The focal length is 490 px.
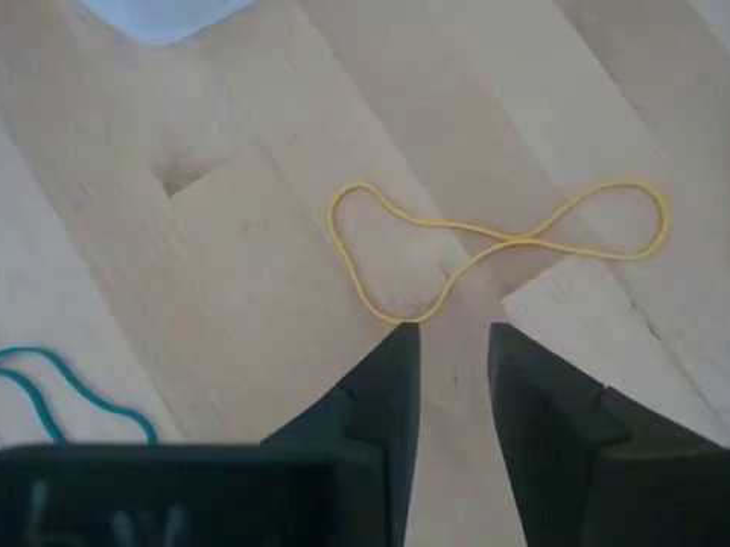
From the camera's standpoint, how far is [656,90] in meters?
0.198

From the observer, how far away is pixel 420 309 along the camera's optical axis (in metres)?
0.202

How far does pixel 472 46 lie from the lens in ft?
0.684

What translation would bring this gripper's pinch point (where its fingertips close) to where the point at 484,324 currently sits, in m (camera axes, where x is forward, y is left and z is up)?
(0.090, -0.030, -0.003)

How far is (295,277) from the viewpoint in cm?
20.9

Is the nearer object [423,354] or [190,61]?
[423,354]

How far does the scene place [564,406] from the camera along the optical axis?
0.222 ft

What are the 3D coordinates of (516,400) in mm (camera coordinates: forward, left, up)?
(85, -27, -22)

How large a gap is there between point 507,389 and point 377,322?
11.4 cm

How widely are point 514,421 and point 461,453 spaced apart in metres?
0.118

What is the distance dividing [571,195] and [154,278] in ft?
0.584

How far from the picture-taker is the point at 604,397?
70 mm

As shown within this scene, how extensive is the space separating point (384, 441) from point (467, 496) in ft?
0.499

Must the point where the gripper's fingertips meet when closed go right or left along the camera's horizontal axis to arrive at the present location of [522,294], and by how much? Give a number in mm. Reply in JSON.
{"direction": "right", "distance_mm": 45}

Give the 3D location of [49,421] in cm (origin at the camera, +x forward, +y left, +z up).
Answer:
(21.4, 13.0, -6.1)

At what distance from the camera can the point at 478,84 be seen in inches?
8.15

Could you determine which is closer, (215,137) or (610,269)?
(610,269)

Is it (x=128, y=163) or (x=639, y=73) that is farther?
(x=128, y=163)

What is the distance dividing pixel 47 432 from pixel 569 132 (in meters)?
0.250

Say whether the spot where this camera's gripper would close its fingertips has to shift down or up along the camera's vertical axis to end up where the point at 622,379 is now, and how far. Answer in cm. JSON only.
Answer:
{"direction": "down", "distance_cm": 2.4}

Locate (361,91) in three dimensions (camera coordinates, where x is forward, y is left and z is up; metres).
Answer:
(0.213, 0.001, 0.078)

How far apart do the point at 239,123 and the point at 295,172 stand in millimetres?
33

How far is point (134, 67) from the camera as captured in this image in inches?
8.88

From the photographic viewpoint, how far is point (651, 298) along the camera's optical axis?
19.1 cm

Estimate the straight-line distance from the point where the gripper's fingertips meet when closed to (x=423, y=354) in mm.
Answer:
93
